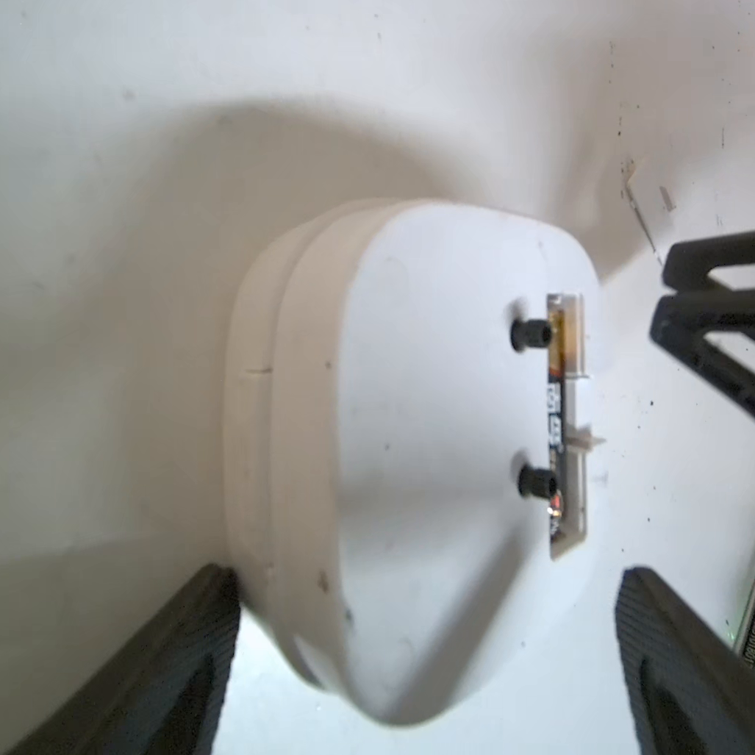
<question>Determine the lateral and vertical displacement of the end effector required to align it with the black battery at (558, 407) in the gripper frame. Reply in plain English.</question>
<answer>For the TCP to aim directly at the black battery at (558, 407), the required in-plane correction is 3.5cm to the right and 0.6cm up.</answer>
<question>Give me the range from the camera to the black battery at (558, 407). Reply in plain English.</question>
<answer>The black battery at (558, 407) lies at roughly 13.3cm from the camera.</answer>
